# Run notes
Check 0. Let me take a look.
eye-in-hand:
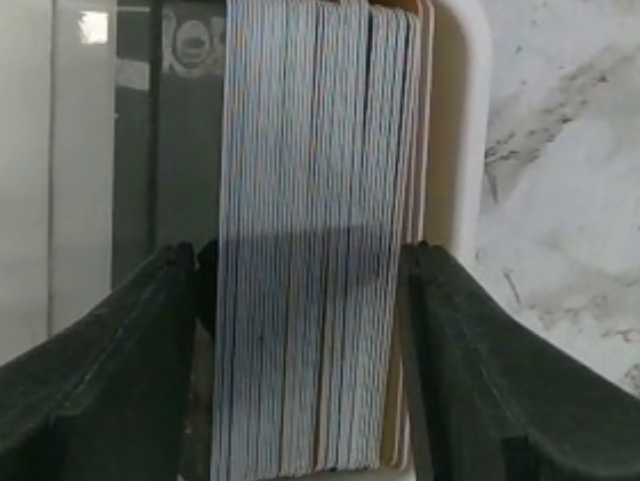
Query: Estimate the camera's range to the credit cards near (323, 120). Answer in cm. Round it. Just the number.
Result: 15
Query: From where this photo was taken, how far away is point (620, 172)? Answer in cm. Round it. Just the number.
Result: 25
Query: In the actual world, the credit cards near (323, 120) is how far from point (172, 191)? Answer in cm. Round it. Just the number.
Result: 3
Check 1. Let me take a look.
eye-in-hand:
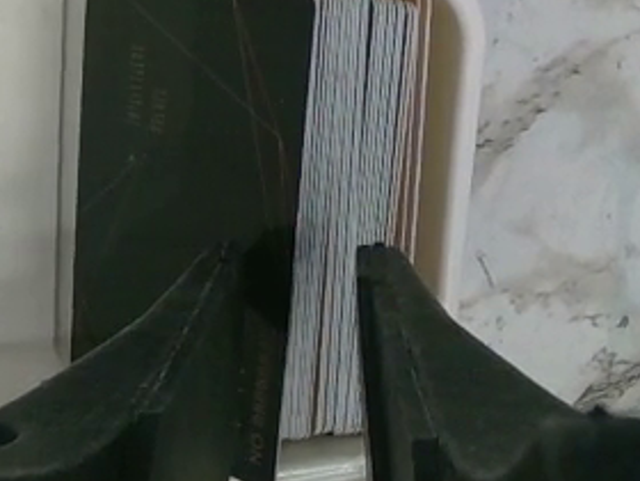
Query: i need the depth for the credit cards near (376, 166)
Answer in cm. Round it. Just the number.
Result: 16
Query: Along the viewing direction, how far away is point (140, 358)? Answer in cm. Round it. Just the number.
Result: 10
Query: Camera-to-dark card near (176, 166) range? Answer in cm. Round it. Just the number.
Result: 16
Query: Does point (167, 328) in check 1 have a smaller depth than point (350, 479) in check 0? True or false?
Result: True
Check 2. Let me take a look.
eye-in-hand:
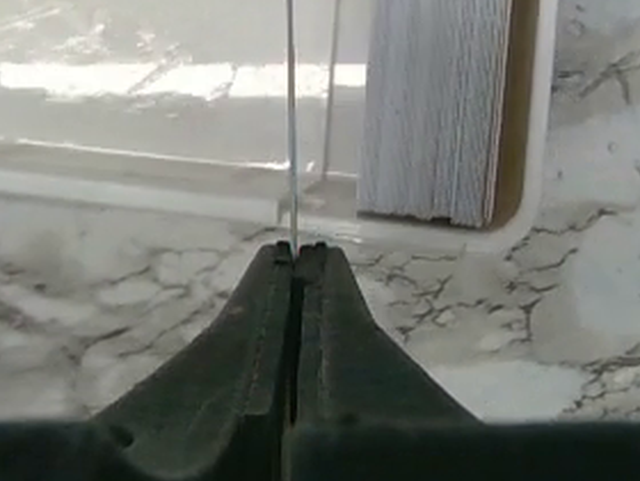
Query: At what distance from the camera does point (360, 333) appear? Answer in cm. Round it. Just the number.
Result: 11
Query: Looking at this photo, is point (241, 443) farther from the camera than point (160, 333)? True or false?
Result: False
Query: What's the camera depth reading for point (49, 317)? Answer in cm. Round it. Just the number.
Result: 34
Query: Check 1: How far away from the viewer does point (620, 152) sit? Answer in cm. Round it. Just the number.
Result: 26
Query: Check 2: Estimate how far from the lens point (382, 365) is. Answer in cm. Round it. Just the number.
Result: 9
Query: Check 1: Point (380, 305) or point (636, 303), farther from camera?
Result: point (636, 303)
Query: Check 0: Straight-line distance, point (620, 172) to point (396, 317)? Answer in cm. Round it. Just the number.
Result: 11
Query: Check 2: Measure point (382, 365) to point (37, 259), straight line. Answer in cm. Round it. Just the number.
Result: 26
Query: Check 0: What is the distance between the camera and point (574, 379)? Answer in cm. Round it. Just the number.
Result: 9
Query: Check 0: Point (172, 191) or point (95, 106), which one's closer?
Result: point (172, 191)
